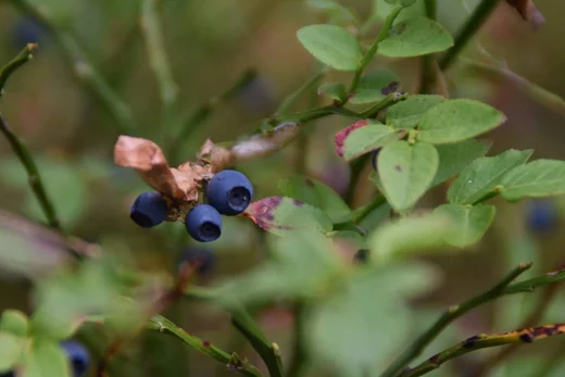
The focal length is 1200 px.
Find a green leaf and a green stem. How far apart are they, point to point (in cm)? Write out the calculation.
Green leaf: pixel (367, 321), depth ≈ 15.0 cm
Green stem: pixel (447, 322), depth ≈ 21.4 cm
Gap across the image ≈ 2.2 cm
Depth gap = 21.4 - 15.0 = 6.4 cm
Distance = √(gap across the image² + depth gap²) = √(2.2² + 6.4²) = 6.8 cm
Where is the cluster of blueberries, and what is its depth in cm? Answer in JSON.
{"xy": [201, 215], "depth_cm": 19.6}
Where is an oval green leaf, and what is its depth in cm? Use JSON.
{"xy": [457, 121], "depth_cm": 18.6}
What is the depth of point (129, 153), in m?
0.190
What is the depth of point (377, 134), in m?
0.189
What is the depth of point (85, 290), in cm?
17.4
